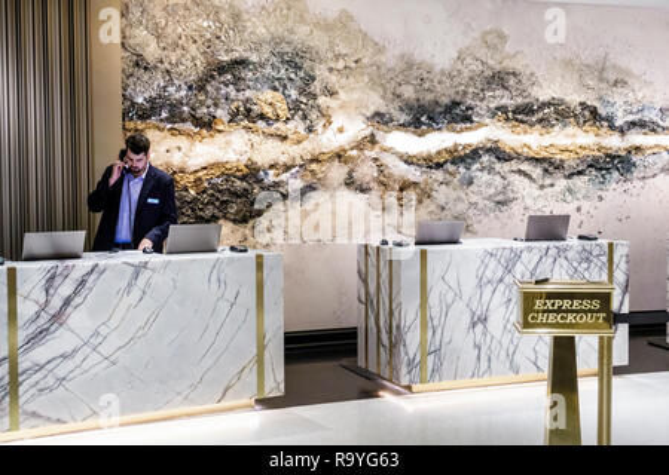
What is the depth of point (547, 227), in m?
5.42
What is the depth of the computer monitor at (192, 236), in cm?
444.5
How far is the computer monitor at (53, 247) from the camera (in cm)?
409.8
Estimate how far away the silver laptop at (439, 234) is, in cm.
516.0
